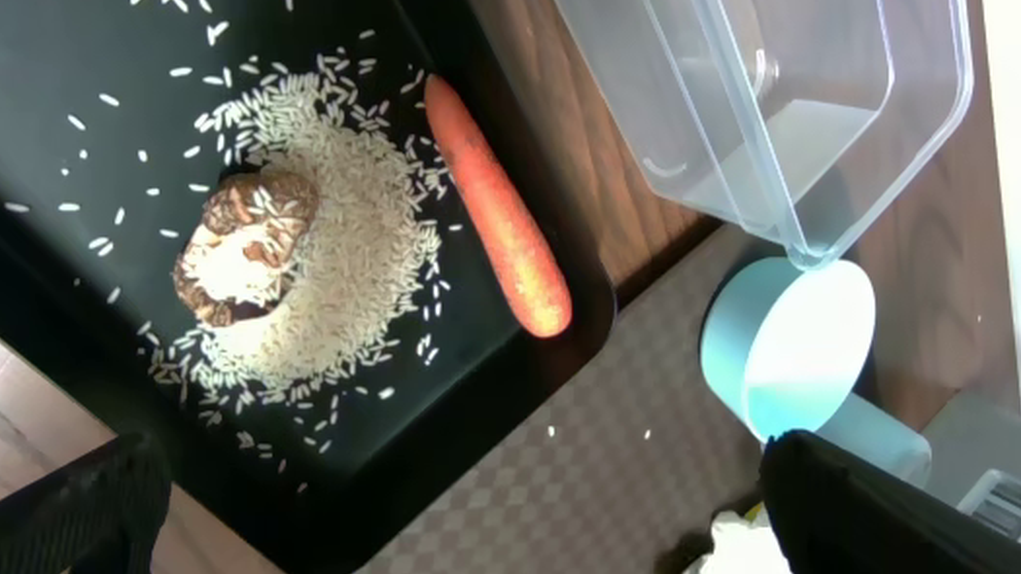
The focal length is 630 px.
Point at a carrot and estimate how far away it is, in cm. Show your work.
Pixel: (498, 236)
Opposite edges: (437, 77), (556, 334)
Size in the image = sqrt((556 - 437)^2 + (334 - 77)^2) = 283 px
Actual size: about 13.2 cm
Depth = focal length * actual size / size in the image = 630 * 13.2 / 283 = 29.4 cm
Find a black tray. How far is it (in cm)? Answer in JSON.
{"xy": [37, 84], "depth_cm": 20.6}
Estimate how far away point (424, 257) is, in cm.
29.1
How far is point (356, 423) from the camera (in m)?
0.298
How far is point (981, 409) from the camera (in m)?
0.589
